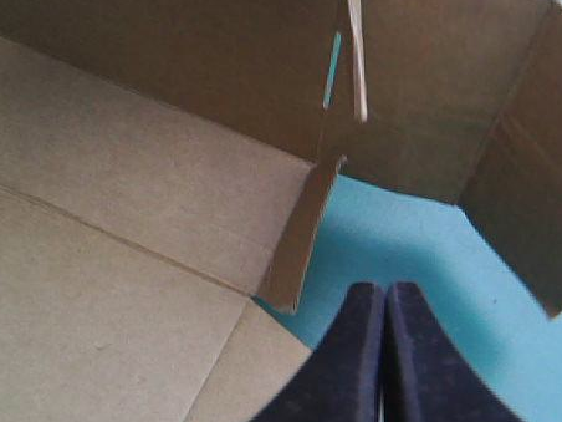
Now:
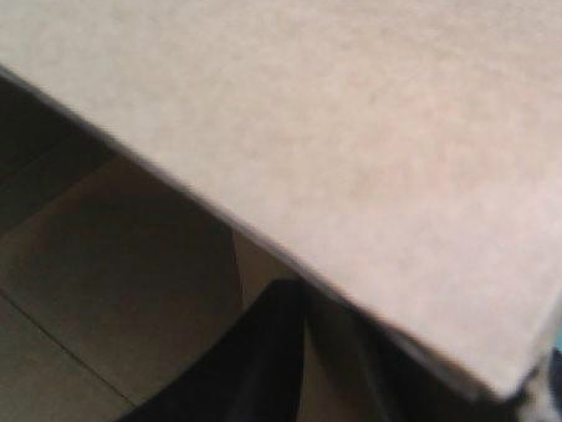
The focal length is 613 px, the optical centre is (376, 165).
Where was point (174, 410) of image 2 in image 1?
on the gripper
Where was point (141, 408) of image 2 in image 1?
on the gripper
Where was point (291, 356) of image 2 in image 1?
on the gripper
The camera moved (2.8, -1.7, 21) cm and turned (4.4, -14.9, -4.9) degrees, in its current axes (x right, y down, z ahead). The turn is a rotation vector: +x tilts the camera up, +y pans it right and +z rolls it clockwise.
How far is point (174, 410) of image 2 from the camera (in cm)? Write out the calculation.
Same point in image 1: it moves with the camera, so can't triangulate
Depth by eye ≈ 7.5 cm
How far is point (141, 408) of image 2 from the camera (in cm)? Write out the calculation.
Same point in image 1: it moves with the camera, so can't triangulate
Depth by eye ≈ 7.5 cm
